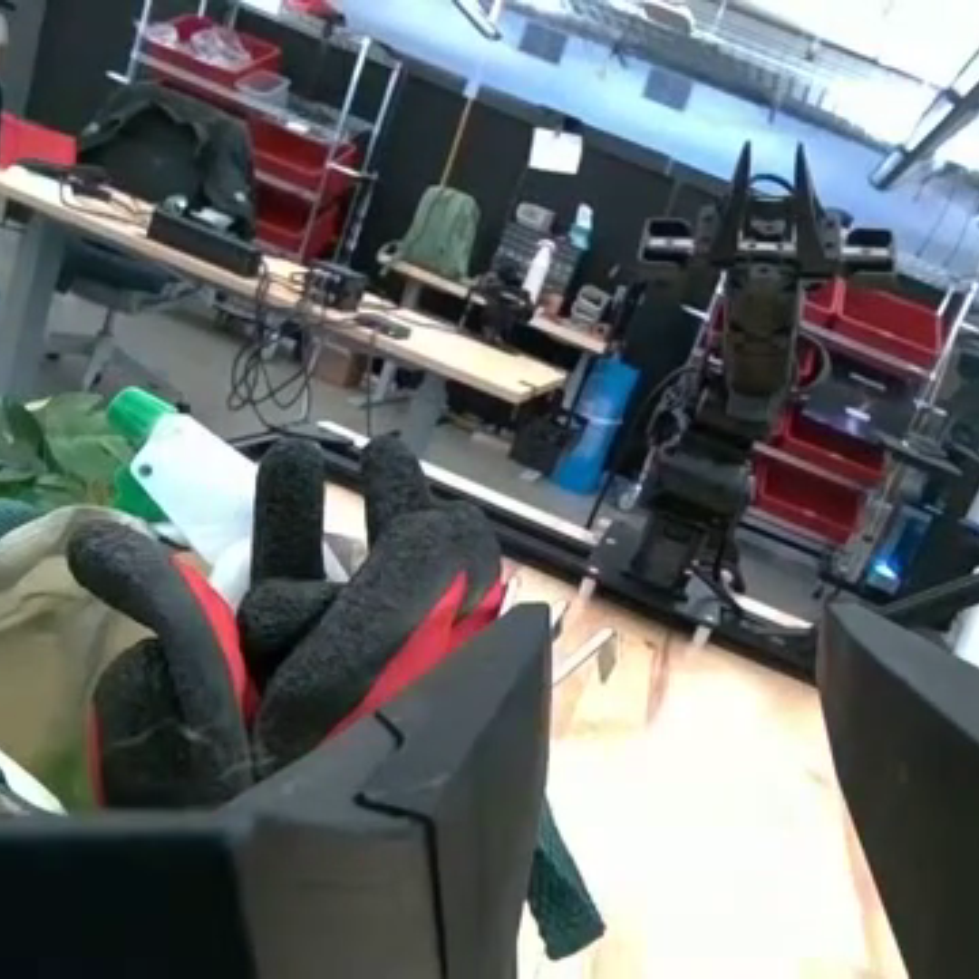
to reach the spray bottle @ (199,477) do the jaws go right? No.
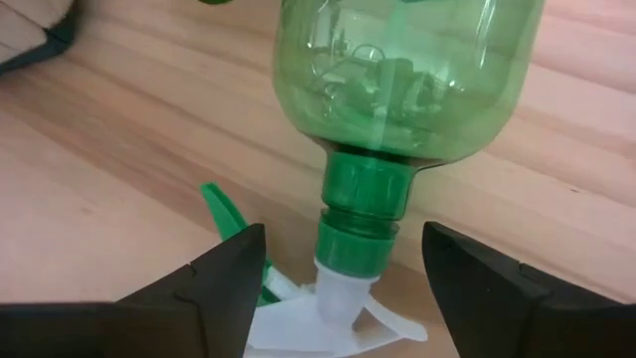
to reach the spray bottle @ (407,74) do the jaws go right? Yes.
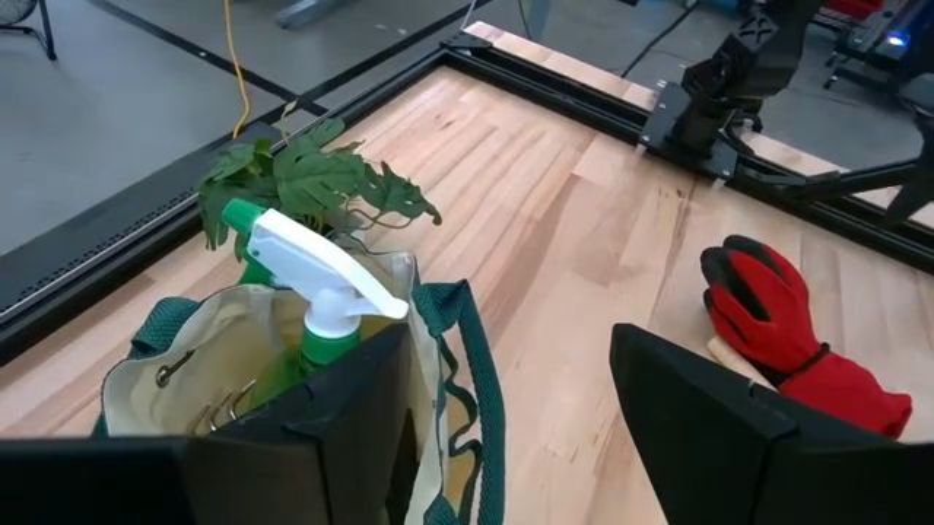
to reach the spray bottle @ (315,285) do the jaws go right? No.
